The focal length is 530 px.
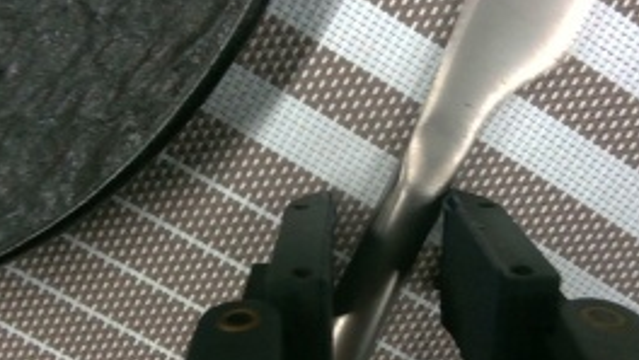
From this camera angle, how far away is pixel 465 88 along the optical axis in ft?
0.350

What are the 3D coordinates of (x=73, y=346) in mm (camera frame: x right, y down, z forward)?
(-59, 40, 127)

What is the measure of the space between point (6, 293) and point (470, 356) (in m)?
0.106

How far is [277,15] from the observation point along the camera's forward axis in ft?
0.360

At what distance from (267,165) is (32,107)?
0.046 metres

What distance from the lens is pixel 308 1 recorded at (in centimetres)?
10.9

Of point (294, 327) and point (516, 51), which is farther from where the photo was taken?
point (516, 51)

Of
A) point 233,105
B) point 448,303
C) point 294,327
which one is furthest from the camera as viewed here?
point 233,105

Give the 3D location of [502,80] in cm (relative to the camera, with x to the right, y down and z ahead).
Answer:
(3.7, -2.0, 10.6)

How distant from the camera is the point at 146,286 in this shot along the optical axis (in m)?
0.123

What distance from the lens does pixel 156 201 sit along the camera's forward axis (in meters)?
0.119

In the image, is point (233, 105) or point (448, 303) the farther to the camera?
point (233, 105)

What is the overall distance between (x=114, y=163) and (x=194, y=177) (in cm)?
2.0

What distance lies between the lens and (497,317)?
2.77 inches

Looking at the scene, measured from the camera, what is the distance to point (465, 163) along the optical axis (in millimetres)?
110

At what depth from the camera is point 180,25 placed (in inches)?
3.62

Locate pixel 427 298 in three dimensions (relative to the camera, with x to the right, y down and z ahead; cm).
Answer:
(2.5, 2.7, 11.8)

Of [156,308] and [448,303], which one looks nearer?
[448,303]

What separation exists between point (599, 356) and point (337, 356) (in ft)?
0.163

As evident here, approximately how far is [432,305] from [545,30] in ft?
0.210

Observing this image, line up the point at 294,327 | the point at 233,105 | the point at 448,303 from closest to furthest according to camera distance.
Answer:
the point at 294,327
the point at 448,303
the point at 233,105

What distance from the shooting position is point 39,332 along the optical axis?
126 millimetres
